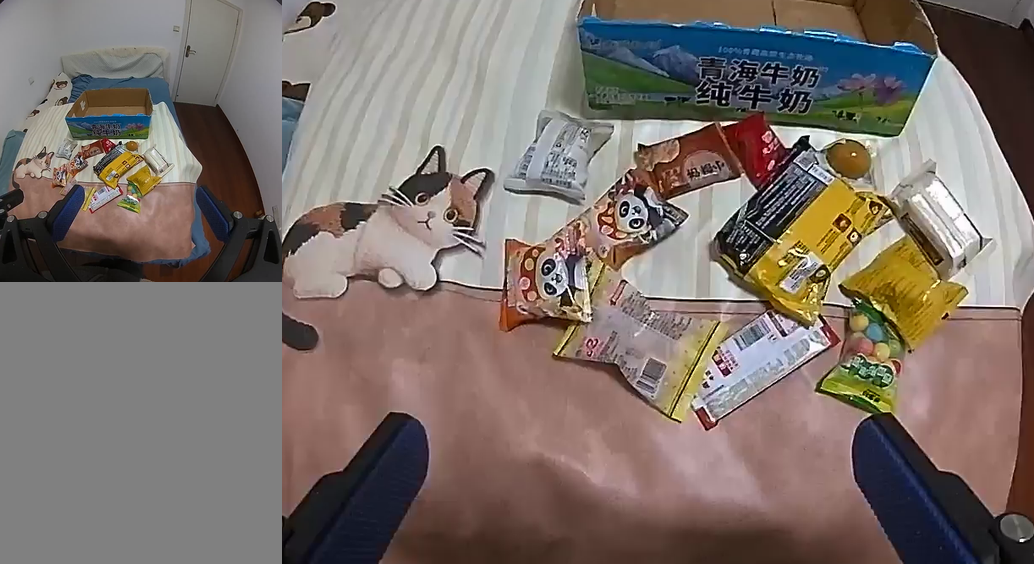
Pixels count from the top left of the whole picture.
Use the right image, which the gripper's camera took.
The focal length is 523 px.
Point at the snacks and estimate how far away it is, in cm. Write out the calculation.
Location: (721, 258)
Opposite edges: (753, 197), (842, 263)
Span in pixels = √((842 − 753)² + (263 − 197)²) = 111 px
True span ≈ 8.8 cm
Depth = focal length × true span / span in pixels = 523 × 8.8 / 111 = 41.5 cm
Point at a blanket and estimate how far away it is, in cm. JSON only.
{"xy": [465, 453], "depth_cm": 37.7}
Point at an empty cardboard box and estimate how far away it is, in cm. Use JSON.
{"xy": [751, 76], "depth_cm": 41.0}
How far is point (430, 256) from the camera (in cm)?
43.6
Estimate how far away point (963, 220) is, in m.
0.390
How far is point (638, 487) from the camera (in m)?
0.367
